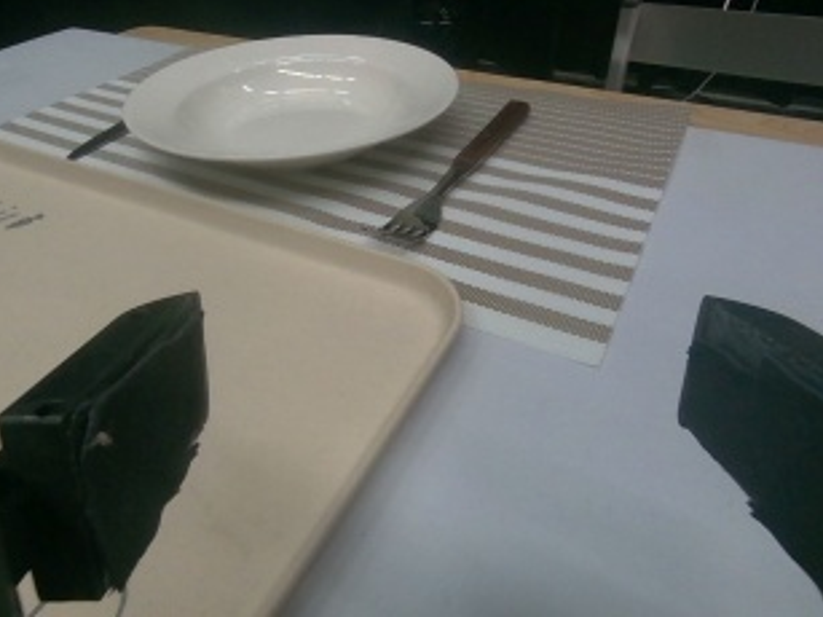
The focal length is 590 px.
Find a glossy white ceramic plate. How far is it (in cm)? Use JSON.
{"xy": [280, 100], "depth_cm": 43.0}
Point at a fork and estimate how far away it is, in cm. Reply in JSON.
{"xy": [416, 221], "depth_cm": 30.7}
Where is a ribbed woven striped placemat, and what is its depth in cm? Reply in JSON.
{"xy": [534, 248], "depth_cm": 28.8}
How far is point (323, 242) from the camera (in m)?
0.277
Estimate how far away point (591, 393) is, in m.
0.216
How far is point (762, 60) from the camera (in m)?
1.428
